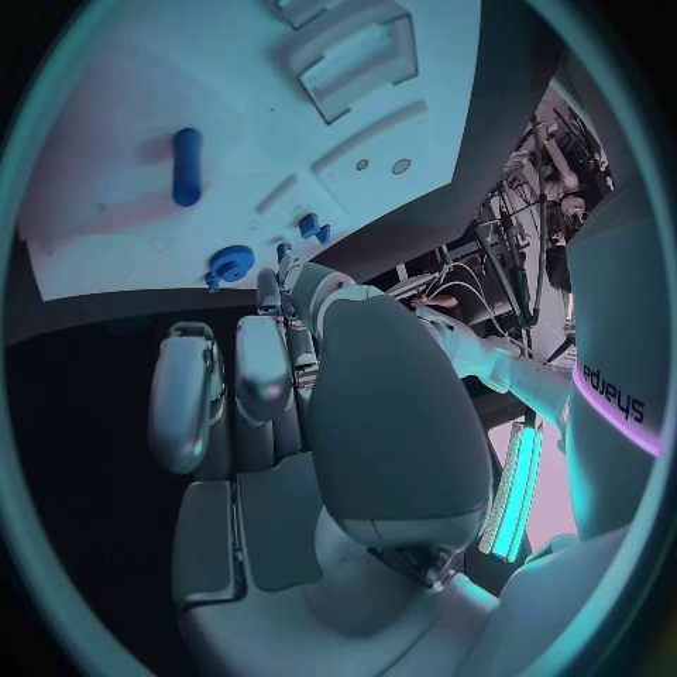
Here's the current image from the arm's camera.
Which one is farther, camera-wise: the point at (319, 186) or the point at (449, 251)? The point at (449, 251), I'd say.
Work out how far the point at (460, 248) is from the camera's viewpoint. Looks like 1.085 meters.
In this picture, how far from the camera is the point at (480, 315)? It's 1.168 meters away.
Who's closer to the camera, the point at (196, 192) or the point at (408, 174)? Pretty sure it's the point at (196, 192).
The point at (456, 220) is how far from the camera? Close to 0.396 meters.
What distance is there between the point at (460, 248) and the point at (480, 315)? It's about 0.428 meters.
